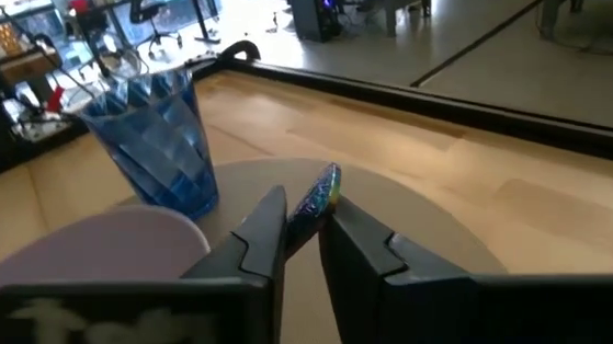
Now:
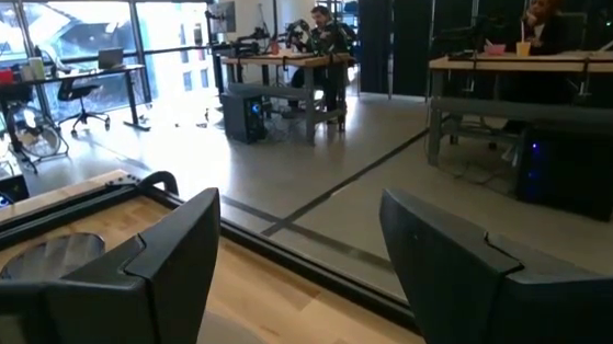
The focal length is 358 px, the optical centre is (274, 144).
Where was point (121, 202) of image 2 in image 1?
[203, 77]
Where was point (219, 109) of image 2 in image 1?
[288, 10]
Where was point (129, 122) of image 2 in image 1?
[200, 37]
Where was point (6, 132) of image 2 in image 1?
[93, 60]
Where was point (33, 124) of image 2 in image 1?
[113, 48]
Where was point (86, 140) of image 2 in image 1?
[163, 60]
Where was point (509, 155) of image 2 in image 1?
out of view
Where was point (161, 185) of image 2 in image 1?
[242, 55]
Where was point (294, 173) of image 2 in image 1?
[376, 67]
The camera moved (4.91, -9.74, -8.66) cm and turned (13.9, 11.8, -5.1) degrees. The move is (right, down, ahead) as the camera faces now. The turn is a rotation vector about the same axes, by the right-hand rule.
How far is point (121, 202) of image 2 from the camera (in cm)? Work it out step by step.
Same point in image 1: (203, 77)
Lens distortion: small
With the camera's turn undone = (203, 77) rotated by (-13.9, -11.8, 5.1) degrees = (127, 154)
Parallax in y = 154 − 202 = -48 px
Pixels from centre = 154 − 144 = 10 px
Depth = (focal length × move down − pixels from centre × move ahead) ÷ parallax = (358 × (-9.74) − 10 × (-8.66)) ÷ (-48) = (-3486.92 − (-86.6)) ÷ (-48) = -3400.32 ÷ (-48) = 70.8 cm
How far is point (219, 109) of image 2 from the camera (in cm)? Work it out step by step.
Same point in image 1: (288, 10)
Lens distortion: small
With the camera's turn undone = (288, 10) rotated by (-13.9, -11.8, 5.1) degrees = (222, 100)
Parallax in y = 100 − 109 = -9 px, too small to triangulate
Depth ≈ 472.5 cm
